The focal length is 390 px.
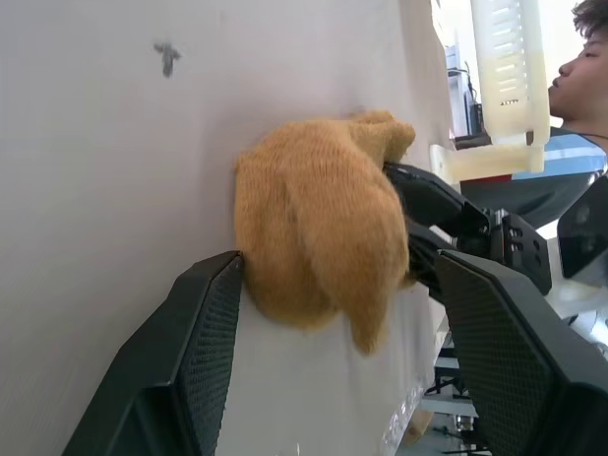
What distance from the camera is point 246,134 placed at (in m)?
0.118

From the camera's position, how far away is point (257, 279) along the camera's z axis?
0.105m

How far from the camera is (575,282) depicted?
193mm

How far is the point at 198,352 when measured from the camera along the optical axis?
6.8 cm

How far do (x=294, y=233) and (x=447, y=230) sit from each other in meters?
0.150

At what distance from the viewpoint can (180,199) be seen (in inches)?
3.71

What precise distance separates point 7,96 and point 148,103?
0.029 m

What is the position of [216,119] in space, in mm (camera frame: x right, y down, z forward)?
(-24, -30, 108)

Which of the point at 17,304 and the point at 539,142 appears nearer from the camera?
the point at 17,304

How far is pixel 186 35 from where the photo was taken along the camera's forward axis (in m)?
0.103

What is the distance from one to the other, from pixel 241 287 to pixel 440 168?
0.353 meters

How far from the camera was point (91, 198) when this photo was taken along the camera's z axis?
0.076 m

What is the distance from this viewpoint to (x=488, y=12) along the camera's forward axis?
32.9 centimetres

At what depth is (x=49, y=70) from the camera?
0.071 m

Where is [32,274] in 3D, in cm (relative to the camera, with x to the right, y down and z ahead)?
(-4.7, 0.8, 6.6)

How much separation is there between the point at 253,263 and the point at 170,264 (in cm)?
2.4

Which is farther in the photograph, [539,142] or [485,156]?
[485,156]

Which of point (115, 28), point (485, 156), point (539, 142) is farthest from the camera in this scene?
point (485, 156)

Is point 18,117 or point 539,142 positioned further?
point 539,142

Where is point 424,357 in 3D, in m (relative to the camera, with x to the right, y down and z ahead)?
(0.094, 0.101, 0.301)

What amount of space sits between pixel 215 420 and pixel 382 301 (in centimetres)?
4.8

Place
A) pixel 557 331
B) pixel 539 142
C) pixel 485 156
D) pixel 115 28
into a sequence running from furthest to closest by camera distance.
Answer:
pixel 485 156, pixel 539 142, pixel 115 28, pixel 557 331
